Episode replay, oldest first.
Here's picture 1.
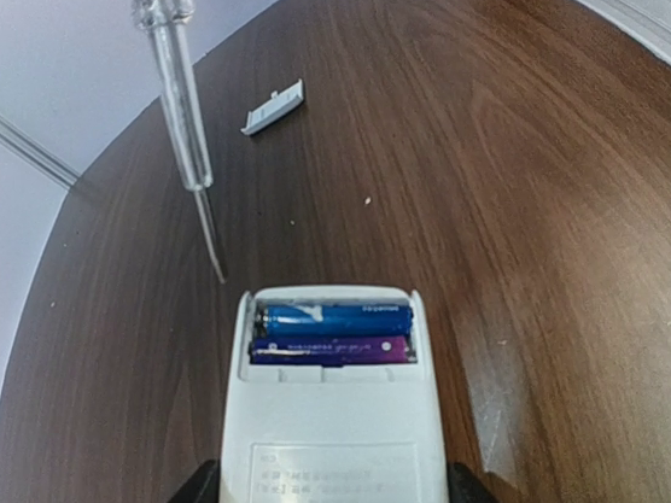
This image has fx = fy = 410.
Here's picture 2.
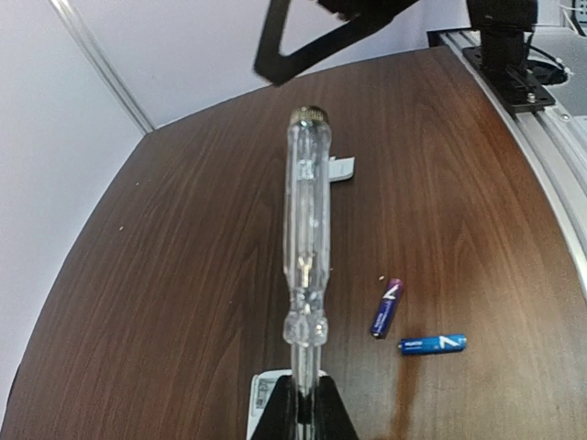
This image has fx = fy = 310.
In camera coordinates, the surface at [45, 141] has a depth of 45.3cm.
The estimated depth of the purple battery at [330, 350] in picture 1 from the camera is 10.5cm.
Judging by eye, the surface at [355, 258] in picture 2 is 24.6cm from the camera.
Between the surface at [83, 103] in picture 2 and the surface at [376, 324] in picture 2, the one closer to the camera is the surface at [376, 324] in picture 2.
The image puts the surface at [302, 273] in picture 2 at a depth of 8.4cm.
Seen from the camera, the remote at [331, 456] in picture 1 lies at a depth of 8.3cm.
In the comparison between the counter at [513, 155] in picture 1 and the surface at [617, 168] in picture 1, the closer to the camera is the surface at [617, 168] in picture 1.
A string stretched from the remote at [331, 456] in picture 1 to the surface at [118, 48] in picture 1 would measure 64.9cm.
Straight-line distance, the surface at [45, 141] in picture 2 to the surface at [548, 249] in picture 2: 77.3cm.
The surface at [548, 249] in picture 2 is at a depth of 18.2cm.
